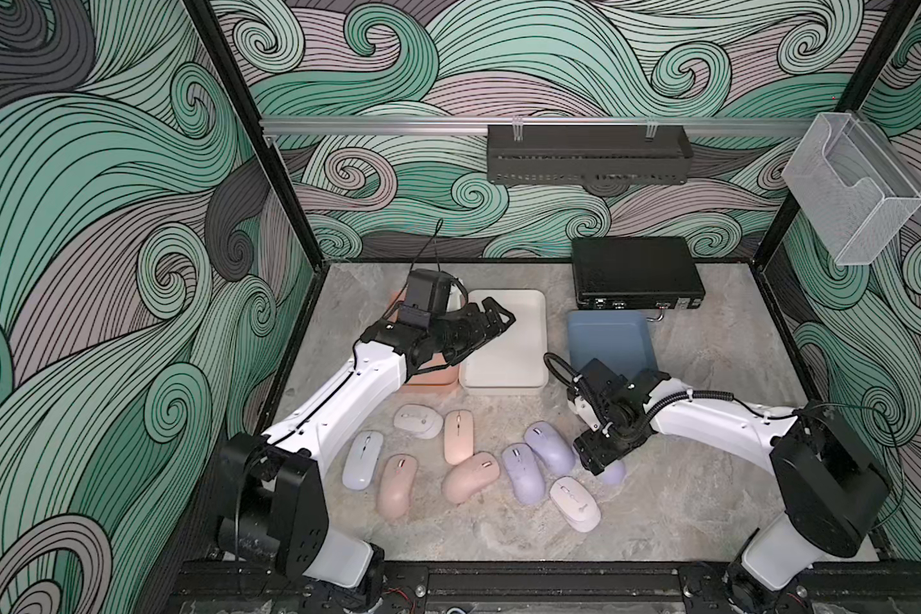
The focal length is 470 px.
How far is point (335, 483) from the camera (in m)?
0.859
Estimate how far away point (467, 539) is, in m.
0.803
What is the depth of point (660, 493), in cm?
85.3
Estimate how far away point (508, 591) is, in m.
0.759
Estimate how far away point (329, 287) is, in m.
1.182
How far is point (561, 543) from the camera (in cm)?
80.3
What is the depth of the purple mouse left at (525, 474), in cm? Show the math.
Edges: (515, 443), (535, 505)
Physical size ≈ 11.4 cm
Apparent size = √((535 - 515)² + (505 - 443)²) = 65 px
Depth = focal length × physical size / apparent size = 470 × 11.4 / 65 = 82.4 cm
